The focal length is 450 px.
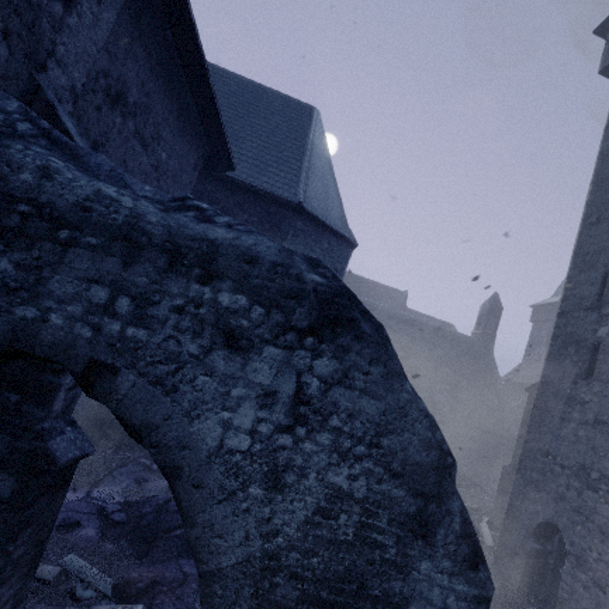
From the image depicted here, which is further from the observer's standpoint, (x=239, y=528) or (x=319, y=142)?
(x=319, y=142)

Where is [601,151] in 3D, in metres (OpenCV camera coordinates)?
(7.95, -4.11, 11.16)

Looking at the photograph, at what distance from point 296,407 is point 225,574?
2.74ft

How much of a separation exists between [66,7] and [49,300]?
316cm

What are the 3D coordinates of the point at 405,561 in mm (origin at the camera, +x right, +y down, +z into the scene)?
(509, 1270, 2210)

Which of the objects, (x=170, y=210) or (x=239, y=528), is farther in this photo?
(x=170, y=210)

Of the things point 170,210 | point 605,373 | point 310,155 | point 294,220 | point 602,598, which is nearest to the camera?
point 170,210

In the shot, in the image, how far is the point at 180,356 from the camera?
238 cm

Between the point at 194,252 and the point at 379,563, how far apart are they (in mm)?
1832

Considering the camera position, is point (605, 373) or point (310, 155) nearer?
point (605, 373)

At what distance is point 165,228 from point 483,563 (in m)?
2.44

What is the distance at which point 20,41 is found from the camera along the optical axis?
12.4 ft

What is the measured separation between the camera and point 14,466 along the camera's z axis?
3.79 meters

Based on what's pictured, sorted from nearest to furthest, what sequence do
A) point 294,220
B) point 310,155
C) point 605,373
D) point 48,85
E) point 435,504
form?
point 435,504 → point 48,85 → point 605,373 → point 294,220 → point 310,155

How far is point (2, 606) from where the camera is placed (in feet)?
12.6

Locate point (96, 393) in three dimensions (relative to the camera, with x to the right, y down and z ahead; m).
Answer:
(-1.03, 0.44, 2.41)

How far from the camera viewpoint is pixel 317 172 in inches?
585

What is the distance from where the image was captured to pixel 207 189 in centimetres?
1316

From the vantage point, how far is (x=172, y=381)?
2.36 meters

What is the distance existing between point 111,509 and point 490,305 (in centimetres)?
3223

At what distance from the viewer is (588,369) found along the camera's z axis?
8.97m

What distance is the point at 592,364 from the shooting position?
8883 mm

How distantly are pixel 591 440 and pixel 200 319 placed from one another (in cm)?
884
